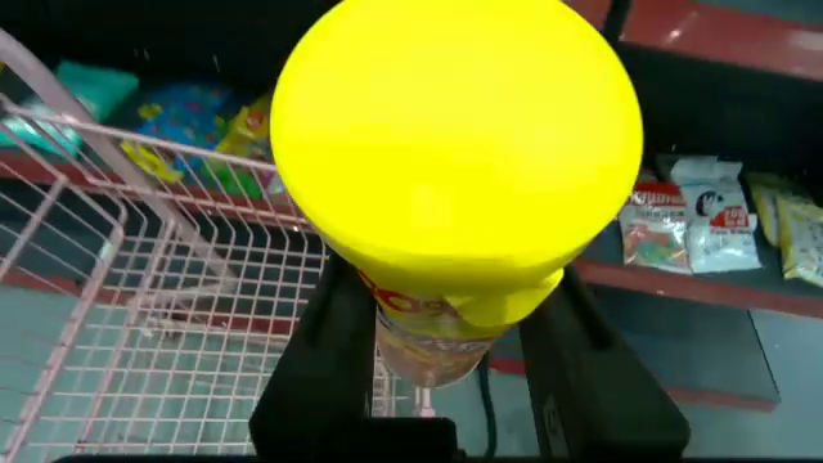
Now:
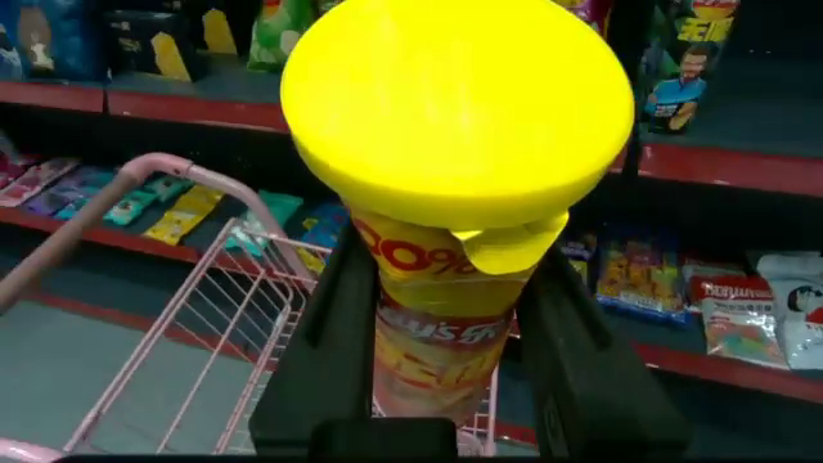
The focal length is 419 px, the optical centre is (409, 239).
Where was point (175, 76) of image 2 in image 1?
out of view
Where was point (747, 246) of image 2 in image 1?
[657, 150]
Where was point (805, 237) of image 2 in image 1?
[709, 142]
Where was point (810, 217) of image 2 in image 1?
[719, 121]
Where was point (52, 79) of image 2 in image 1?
out of view
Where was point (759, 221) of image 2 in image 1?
[674, 124]
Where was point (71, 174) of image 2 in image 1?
out of view
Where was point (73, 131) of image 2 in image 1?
out of view
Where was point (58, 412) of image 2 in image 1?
out of view
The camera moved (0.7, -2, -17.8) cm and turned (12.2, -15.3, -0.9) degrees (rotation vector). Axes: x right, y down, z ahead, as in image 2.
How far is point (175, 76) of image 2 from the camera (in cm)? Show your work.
Same point in image 1: out of view, so can't triangulate
Estimated depth ≈ 76.0 cm
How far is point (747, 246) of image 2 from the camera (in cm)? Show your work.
Same point in image 1: (657, 150)
Lens distortion: small
Without the rotation = (657, 150) rotated by (-12.2, 15.3, 0.9) degrees = (833, 237)
Disparity in x = 833 − 747 = 86 px
Pixels from centre = 833 − 409 = 424 px
Depth = (focal length × move right − pixels from centre × move ahead) ÷ disparity = (419 × 0.7 − 424 × (-17.8)) ÷ 86 = (293.3 − (-7547.2)) ÷ 86 = 7840.5 ÷ 86 = 91.2 cm
